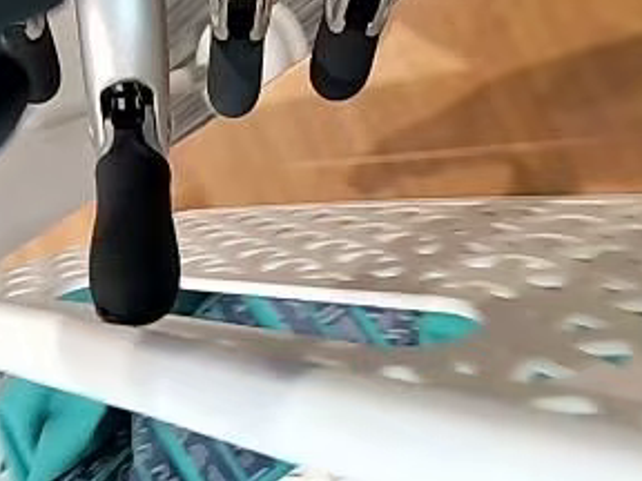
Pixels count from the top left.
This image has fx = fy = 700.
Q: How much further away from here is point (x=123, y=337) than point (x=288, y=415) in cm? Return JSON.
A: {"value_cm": 2.1}
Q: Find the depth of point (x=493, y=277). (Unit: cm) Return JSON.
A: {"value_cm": 14.5}
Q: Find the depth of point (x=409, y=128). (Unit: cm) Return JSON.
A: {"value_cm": 29.4}
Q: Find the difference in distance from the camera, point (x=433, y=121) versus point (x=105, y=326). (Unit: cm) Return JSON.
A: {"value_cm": 17.2}
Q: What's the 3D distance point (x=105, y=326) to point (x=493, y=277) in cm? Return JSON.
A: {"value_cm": 7.5}
